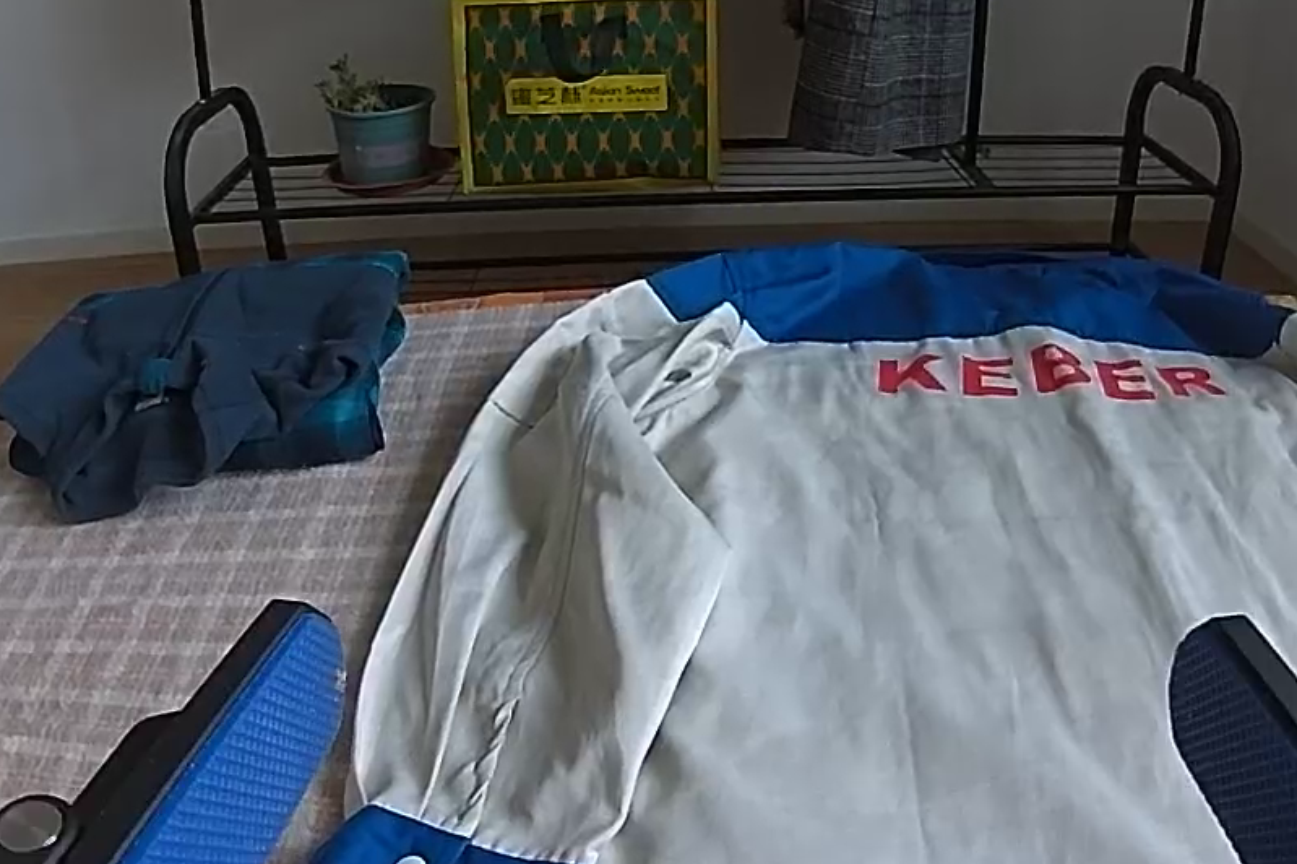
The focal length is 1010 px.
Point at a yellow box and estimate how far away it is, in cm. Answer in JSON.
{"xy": [583, 88], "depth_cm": 120.4}
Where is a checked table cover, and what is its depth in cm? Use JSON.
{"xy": [64, 640], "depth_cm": 46.1}
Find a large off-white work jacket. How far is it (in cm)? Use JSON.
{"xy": [908, 689], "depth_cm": 43.4}
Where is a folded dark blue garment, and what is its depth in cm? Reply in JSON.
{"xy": [210, 380], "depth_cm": 57.2}
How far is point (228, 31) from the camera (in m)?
1.472
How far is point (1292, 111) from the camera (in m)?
1.615
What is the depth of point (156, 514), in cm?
56.4
